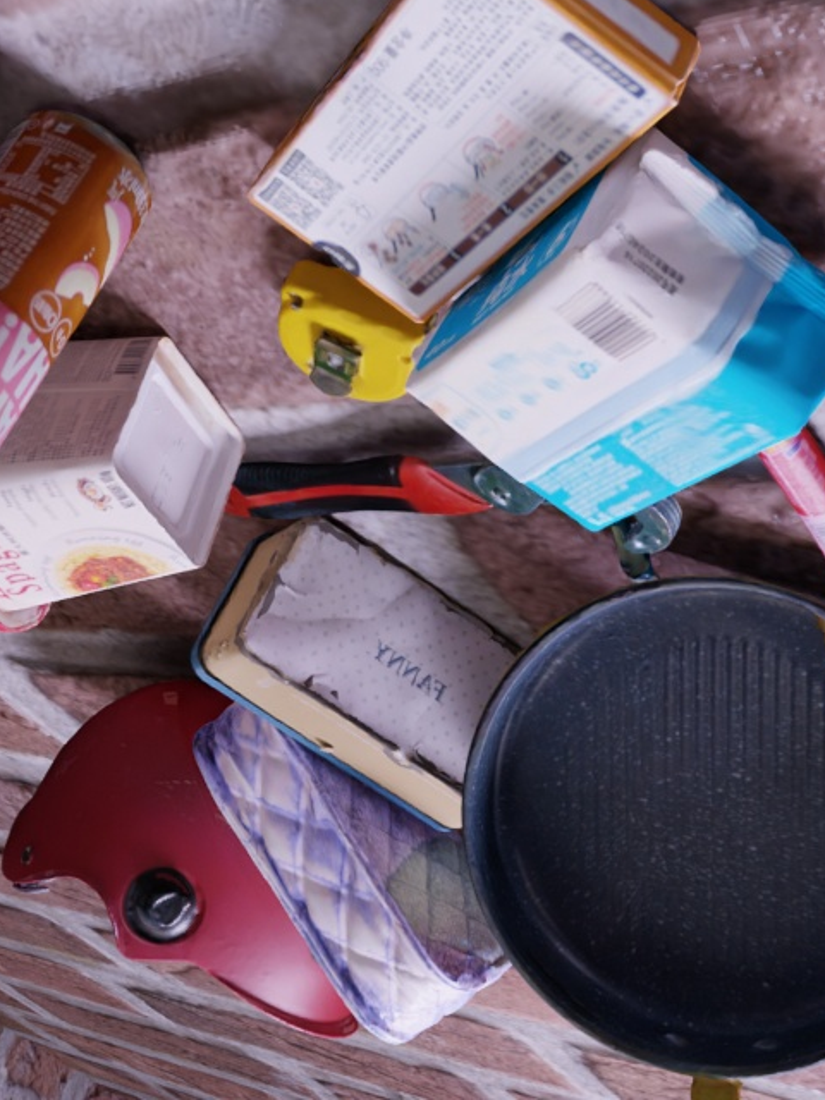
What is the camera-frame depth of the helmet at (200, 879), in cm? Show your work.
Edges: (17, 813), (356, 1028)
Actual size across the line of sight ≈ 23.6 cm
Apparent size = √((356 - 17)² + (1028 - 813)²) = 401 px
Focal length ≈ 1580 px
Depth = focal length × actual size / apparent size = 1580 × 23.6 / 401 = 93.0 cm
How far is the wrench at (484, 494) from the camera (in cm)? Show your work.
Edges: (234, 477), (680, 520)
Actual size across the line of sight ≈ 18.9 cm
Apparent size = √((680 - 234)² + (520 - 477)²) = 448 px
Depth = focal length × actual size / apparent size = 1580 × 18.9 / 448 = 66.7 cm
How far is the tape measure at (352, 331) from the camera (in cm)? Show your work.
Edges: (280, 294), (407, 381)
Actual size across the line of sight ≈ 5.7 cm
Apparent size = √((407 - 280)² + (381 - 294)²) = 154 px
Depth = focal length × actual size / apparent size = 1580 × 5.7 / 154 = 58.5 cm
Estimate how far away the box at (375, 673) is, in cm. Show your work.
Edges: (192, 647), (464, 822)
Actual size across the line of sight ≈ 15.6 cm
Apparent size = √((464 - 192)² + (822 - 647)²) = 323 px
Depth = focal length × actual size / apparent size = 1580 × 15.6 / 323 = 76.3 cm
